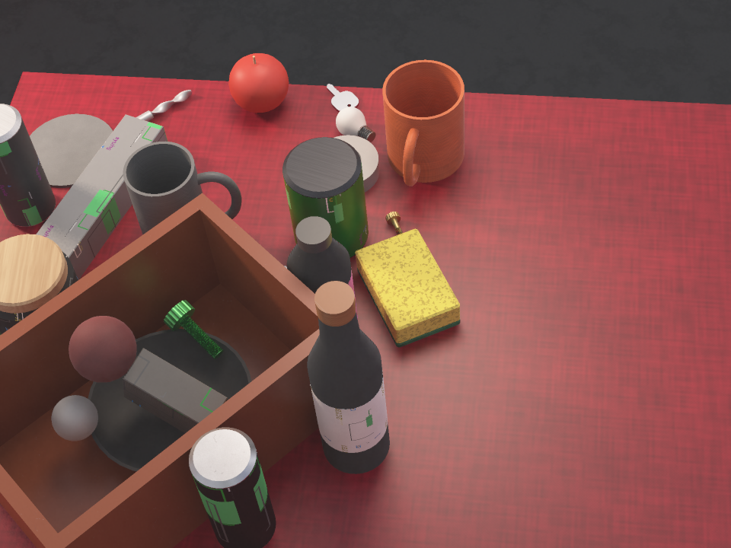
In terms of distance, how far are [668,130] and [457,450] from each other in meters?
0.43

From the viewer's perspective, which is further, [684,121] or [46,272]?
[684,121]

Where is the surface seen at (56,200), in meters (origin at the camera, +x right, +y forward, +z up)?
(-0.320, 1.334, 0.076)

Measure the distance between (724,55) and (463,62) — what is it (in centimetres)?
52.3

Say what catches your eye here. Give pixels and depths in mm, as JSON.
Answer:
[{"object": "bottle", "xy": [347, 384], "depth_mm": 1011}, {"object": "box", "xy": [169, 392], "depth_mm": 1088}]

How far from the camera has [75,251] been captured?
124.9 centimetres

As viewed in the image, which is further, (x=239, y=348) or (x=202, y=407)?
(x=239, y=348)

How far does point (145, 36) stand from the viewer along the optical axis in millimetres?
2723

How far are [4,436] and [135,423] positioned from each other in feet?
0.39

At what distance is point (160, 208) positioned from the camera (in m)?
1.20

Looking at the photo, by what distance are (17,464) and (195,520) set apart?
179 millimetres

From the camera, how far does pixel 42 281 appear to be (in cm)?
114.9

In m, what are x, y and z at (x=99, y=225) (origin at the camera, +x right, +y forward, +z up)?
(-0.264, 1.275, 0.048)

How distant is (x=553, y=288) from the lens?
1.23 m

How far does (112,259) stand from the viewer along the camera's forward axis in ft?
3.72

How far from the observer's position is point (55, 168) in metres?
1.35

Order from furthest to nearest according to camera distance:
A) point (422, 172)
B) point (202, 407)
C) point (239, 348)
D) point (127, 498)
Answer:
point (422, 172) > point (239, 348) > point (202, 407) > point (127, 498)

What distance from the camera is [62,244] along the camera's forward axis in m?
1.25
